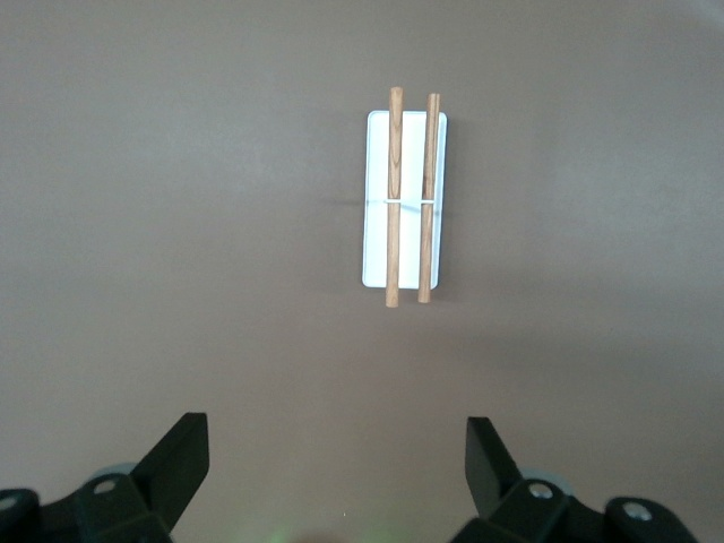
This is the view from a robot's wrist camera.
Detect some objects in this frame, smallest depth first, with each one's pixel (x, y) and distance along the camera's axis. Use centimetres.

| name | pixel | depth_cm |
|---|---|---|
| wooden stick | [396, 94] | 46.5 |
| wooden stick | [433, 100] | 48.9 |
| white plastic tray | [375, 246] | 61.9 |

